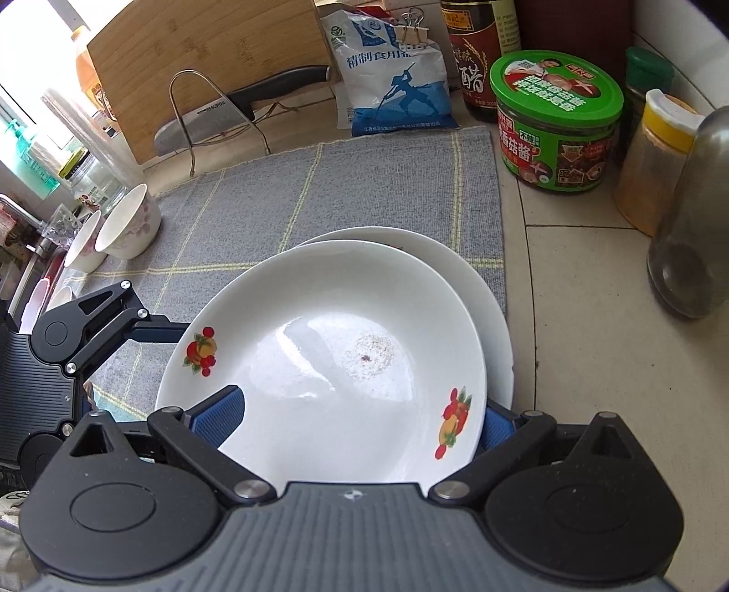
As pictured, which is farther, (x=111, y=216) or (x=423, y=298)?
(x=111, y=216)

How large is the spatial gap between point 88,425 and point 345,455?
4.30 inches

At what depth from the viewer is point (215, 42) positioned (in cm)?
28.7

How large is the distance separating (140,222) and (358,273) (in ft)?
1.081

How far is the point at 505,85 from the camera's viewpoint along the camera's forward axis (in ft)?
0.589

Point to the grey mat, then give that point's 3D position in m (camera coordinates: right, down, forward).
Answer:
(319, 191), at (-0.030, -0.113, 0.305)

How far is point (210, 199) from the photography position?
38.0 centimetres

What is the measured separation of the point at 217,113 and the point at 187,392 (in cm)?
35.9

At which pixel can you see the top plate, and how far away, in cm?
[328,359], 17.5 cm

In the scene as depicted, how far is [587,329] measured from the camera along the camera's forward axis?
0.555 feet

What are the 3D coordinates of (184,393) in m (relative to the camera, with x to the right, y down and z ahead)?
(-0.089, 0.044, 0.163)

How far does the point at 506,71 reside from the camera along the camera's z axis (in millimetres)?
185

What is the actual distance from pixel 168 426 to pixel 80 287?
57.0 cm

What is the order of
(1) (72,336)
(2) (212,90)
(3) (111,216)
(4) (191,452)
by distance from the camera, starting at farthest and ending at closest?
(3) (111,216) → (2) (212,90) → (1) (72,336) → (4) (191,452)

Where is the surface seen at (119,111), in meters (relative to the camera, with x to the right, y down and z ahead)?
(-0.361, -0.312, 0.367)

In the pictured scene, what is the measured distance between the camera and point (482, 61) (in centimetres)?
21.7

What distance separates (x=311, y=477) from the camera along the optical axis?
0.141 metres

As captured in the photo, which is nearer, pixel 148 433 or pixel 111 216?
pixel 148 433

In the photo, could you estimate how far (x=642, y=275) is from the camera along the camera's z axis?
0.165 meters
